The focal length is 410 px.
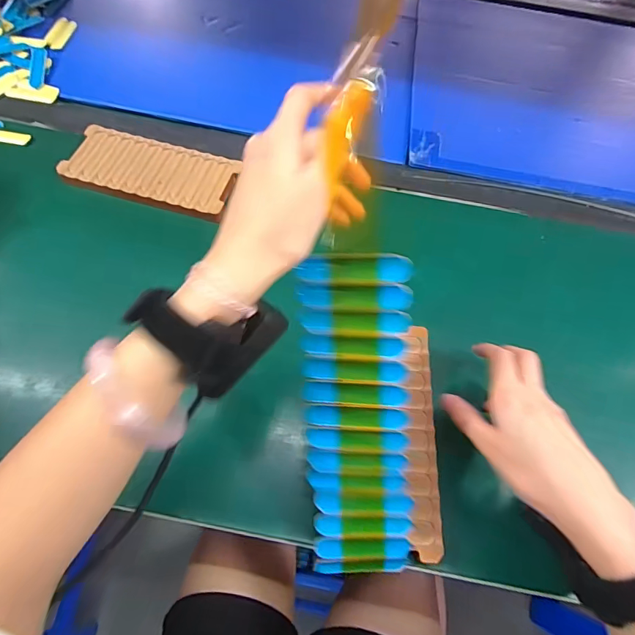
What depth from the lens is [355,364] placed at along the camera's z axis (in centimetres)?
24.1

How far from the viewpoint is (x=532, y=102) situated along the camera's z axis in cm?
53.6

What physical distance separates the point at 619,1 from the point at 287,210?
0.84m

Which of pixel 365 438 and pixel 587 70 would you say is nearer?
pixel 365 438

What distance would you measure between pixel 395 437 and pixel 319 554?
0.10m

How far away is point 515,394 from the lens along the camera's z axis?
267 millimetres

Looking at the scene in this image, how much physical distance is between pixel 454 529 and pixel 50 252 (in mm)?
443

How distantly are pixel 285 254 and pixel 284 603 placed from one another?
0.48m

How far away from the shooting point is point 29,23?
53.1 cm

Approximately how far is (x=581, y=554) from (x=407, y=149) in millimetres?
407

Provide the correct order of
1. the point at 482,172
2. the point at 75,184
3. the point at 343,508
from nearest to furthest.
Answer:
the point at 343,508
the point at 75,184
the point at 482,172

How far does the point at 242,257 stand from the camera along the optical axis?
7.74 inches

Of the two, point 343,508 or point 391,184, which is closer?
point 343,508

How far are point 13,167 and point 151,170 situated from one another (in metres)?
0.15

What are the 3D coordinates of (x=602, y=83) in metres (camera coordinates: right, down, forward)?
(0.415, -0.342, 0.573)

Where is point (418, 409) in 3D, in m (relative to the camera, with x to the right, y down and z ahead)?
(0.081, 0.073, 0.325)

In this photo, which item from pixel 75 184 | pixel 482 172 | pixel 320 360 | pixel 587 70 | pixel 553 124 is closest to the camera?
pixel 320 360

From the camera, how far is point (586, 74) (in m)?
0.58

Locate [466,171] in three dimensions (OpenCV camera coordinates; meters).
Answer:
(0.171, -0.167, 0.455)

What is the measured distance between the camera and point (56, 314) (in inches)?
16.48

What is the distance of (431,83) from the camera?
527 millimetres

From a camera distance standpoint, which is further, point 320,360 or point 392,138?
point 392,138

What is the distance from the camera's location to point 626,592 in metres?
0.22
